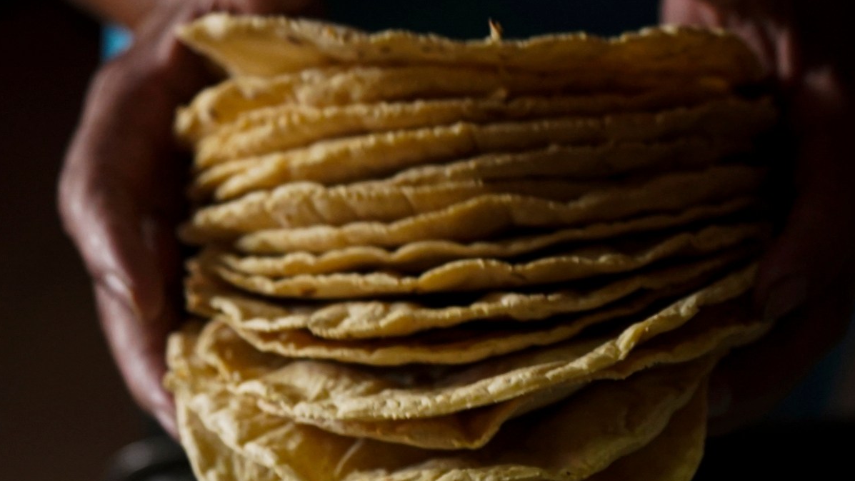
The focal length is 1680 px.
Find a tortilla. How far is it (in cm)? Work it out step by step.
Location: (462, 53)
Edge pixels: (177, 31), (758, 58)
Size in the image = sqrt((758 - 177)^2 + (58 - 31)^2) = 582 px
Actual size ≈ 14.3 cm
Depth = focal length * actual size / size in the image = 1680 * 14.3 / 582 = 41.3 cm
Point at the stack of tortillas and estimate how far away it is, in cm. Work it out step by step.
Location: (461, 289)
Edge pixels: (191, 454), (768, 103)
Size in the image = sqrt((768 - 191)^2 + (454 - 103)^2) = 675 px
Actual size ≈ 16.3 cm
Depth = focal length * actual size / size in the image = 1680 * 16.3 / 675 = 40.6 cm
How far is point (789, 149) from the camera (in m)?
0.461
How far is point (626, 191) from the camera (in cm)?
40.3
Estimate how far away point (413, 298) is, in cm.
40.4
